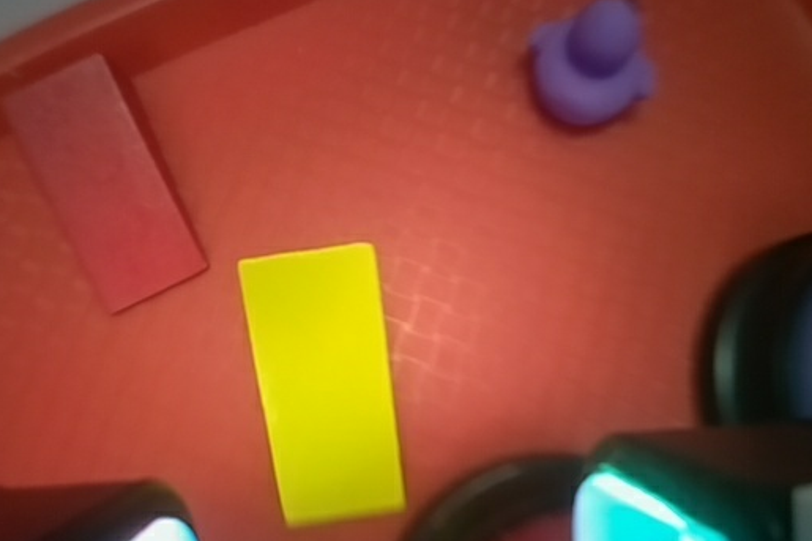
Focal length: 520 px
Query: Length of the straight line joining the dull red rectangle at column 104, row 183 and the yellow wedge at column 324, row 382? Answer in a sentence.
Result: A straight line from the dull red rectangle at column 104, row 183 to the yellow wedge at column 324, row 382 would be 79 millimetres long.
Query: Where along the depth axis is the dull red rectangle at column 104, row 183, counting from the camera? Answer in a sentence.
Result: The range from the camera to the dull red rectangle at column 104, row 183 is 133 millimetres.
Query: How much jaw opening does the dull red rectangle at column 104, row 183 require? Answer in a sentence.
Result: The true width of the dull red rectangle at column 104, row 183 is 29 millimetres.
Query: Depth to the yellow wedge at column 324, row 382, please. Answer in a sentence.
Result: Measured from the camera, the yellow wedge at column 324, row 382 is 121 millimetres away.
